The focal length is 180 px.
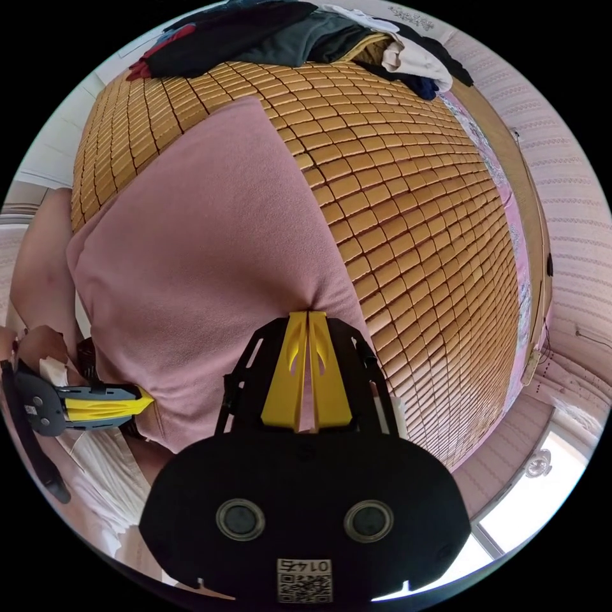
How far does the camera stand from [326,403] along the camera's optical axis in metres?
0.065

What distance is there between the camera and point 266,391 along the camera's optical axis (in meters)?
0.069

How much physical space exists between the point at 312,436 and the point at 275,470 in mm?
15

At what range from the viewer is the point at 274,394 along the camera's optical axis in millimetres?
68

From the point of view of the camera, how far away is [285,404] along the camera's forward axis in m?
0.064

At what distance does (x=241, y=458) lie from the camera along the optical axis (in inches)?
1.60

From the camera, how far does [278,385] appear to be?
0.236ft

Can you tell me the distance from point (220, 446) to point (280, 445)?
0.020 meters

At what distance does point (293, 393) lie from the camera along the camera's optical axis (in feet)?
0.225

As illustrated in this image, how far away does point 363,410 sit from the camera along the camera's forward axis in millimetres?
61

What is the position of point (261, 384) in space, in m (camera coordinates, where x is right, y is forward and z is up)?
(-0.020, 0.071, -0.031)

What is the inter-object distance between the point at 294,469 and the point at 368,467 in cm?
2.2

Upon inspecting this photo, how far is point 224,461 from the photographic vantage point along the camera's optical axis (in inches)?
1.53

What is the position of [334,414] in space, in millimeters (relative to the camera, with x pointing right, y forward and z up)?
(10, 61, -39)

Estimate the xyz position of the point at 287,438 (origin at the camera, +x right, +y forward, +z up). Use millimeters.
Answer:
(-6, 47, -39)
